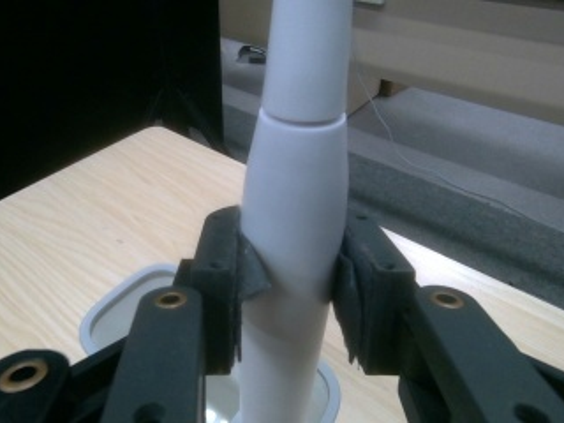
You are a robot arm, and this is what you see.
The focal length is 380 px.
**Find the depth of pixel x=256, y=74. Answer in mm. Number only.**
2336

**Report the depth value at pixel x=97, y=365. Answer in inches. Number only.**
2.5

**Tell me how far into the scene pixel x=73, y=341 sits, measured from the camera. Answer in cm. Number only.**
32.5

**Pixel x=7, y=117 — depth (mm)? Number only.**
900

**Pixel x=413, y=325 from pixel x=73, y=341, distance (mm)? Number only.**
343

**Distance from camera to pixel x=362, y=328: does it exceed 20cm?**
No

